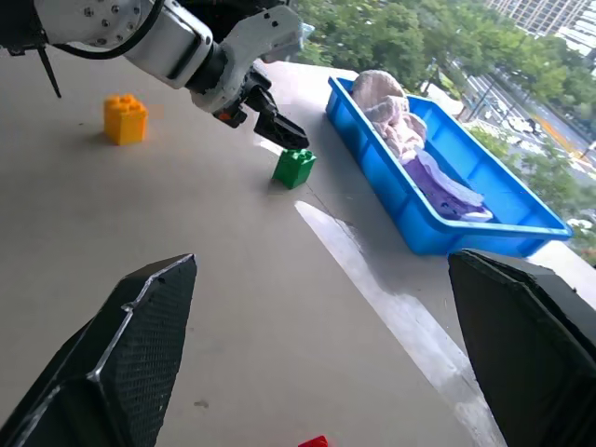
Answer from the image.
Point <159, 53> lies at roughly 288 mm from the camera.
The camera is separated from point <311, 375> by 267 mm.
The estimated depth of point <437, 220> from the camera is 377 mm.
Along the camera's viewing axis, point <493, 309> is 78 mm out.
